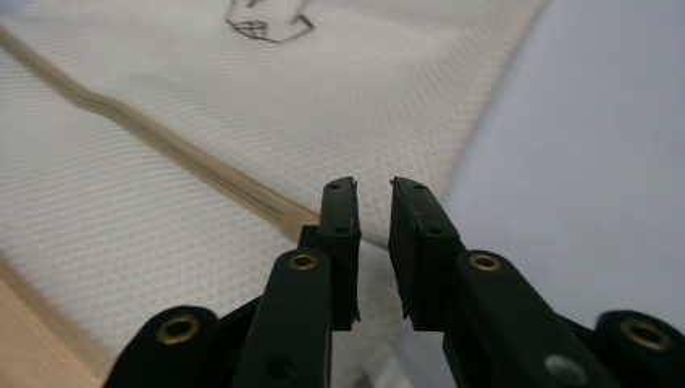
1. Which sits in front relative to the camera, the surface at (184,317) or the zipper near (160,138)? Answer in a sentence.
Of the zipper near (160,138) and the surface at (184,317), the one nearer the lens is the surface at (184,317).
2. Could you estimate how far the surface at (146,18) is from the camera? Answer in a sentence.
In this image, the depth of the surface at (146,18) is roughly 9.0 inches.
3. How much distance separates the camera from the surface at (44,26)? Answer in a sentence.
Relative to the camera, the surface at (44,26) sits at a depth of 8.8 inches.
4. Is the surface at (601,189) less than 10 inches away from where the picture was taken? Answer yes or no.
yes
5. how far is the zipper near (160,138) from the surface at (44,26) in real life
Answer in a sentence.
Between the surface at (44,26) and the zipper near (160,138), the distance is 5.4 inches.
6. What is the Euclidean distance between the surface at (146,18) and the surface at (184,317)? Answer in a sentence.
As the crow flies, the surface at (146,18) to the surface at (184,317) is 9.4 inches.
